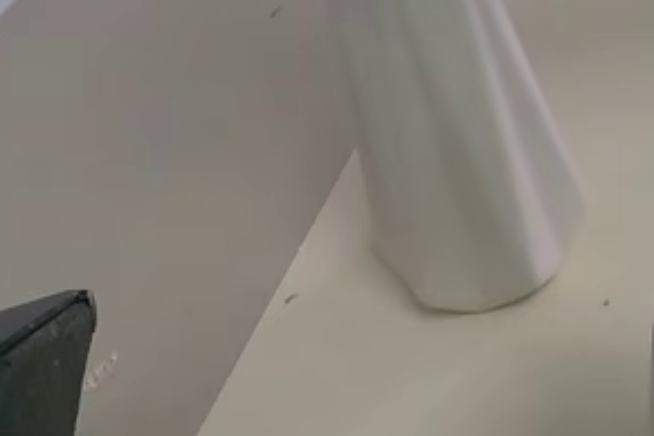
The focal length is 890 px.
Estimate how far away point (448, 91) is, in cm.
27.7
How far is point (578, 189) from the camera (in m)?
0.337
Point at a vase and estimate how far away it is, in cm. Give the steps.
Pixel: (475, 205)
Opposite edges: (358, 125), (532, 72)
Size in pixels = sqrt((532 - 358)**2 + (125 - 72)**2) = 182 px
Actual size ~ 6.1 cm
Distance = focal length * actual size / size in pixels = 890 * 6.1 / 182 = 29.8 cm
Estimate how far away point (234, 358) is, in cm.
36.6
